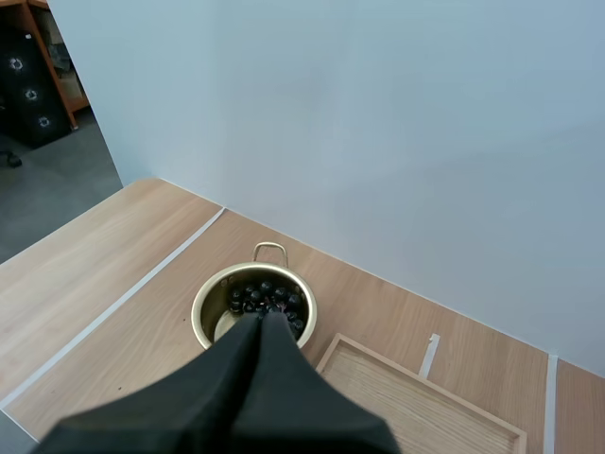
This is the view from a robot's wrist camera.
**Question:** between the pot seen at (210, 301) and the point at (190, 205) which is further from camera
Format: JSON
**Answer:** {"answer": "point at (190, 205)"}

**Question:** is the point at (447, 143) more distant from the lens than the grapes seen at (265, 297)
Format: JSON
**Answer:** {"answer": false}

**Question:** how far away is the point at (253, 152) from the camera in this shot
Report lengths in millimeters. No need to be exact. Format: JSON
**Answer:** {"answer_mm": 608}

**Question:** How far apart, point to point, are the grapes seen at (265, 297) and the pot seen at (210, 301) (millimeters)? No need to be exact. Format: JSON
**Answer:** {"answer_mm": 78}

**Question:** I'd like the distance from the camera to the point at (538, 362). Report lengths in millimeters. No need to be exact. Format: JSON
**Answer:** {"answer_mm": 537}

**Question:** the depth at the point at (146, 151) (millimeters)? No need to be exact. Format: JSON
**Answer:** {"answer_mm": 767}

